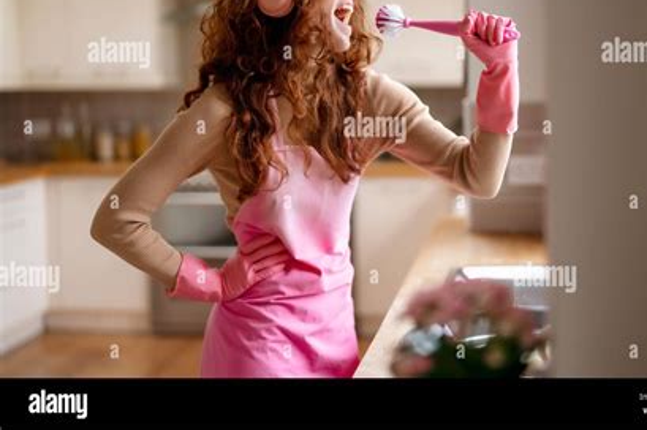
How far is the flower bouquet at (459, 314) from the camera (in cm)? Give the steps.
Edges: (396, 345), (545, 345)
Actual span ~ 18.3 cm
Apparent span = 545 - 396 = 149 px
Focal length ~ 830 px
Depth = focal length * actual span / apparent span = 830 * 18.3 / 149 = 101.9 cm
